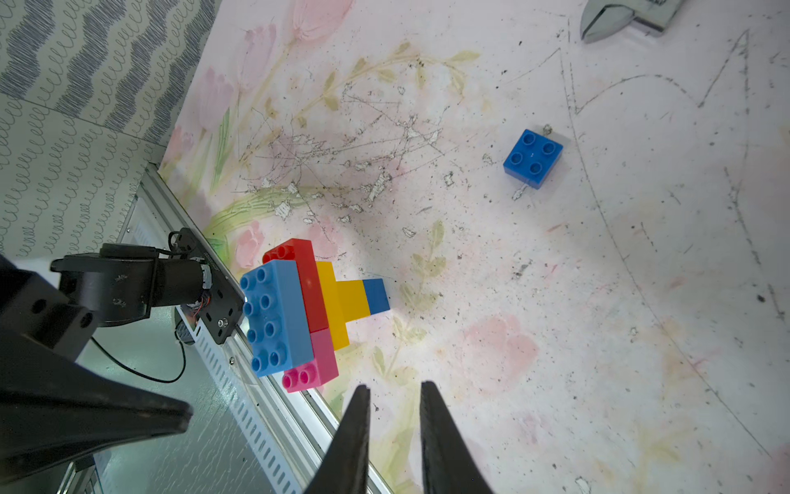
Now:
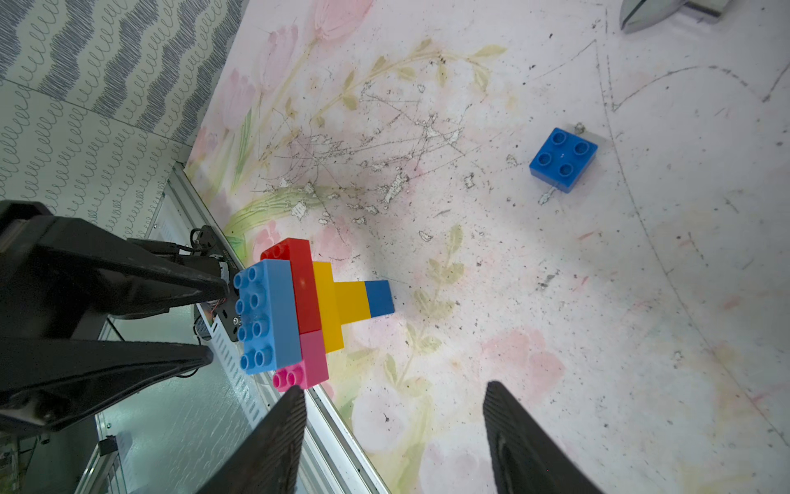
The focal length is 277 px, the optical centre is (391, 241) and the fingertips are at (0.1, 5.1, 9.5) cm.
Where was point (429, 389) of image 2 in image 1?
[416, 377]
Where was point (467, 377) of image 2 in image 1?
[451, 363]
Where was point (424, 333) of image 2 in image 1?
[410, 325]
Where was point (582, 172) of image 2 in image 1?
[550, 170]
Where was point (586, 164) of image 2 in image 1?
[553, 162]
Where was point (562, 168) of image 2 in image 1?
[532, 166]
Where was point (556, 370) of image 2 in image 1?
[531, 351]
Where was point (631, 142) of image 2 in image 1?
[592, 142]
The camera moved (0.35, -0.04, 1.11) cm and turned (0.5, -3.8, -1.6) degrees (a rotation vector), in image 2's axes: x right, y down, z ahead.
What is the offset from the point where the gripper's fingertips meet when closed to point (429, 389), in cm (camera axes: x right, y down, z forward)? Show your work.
Same point in image 1: (416, 377)
Lens distortion: small
Without the rotation = (416, 377) rotated by (-0.5, 3.8, 1.6) degrees = (431, 382)
Parallax in y = 382 - 389 = -7 px, too small to triangulate
Estimated depth ≈ 25.4 cm
Right of the camera ≈ 3.5 cm
Down from the camera ≈ 12.6 cm
Offset = (right, down, depth) - fingertips = (3.5, 12.6, 25.4) - (0.1, 5.1, 9.5) = (3.4, 7.5, 15.9) cm
Would closing now pinch that exact spot? no
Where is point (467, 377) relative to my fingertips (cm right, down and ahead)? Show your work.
Same point in image 1: (451, 363)
Lens distortion: small
Without the rotation = (451, 363) rotated by (-0.5, 3.8, 1.6) degrees = (467, 370)
Parallax in y = 370 - 377 = -7 px, too small to triangulate
Estimated depth ≈ 23.8 cm
Right of the camera ≈ 6.6 cm
Down from the camera ≈ 10.9 cm
Offset = (right, down, depth) - fingertips = (6.6, 10.9, 23.8) - (0.1, 5.1, 9.5) = (6.5, 5.8, 14.3) cm
Would closing now pinch that exact spot? no
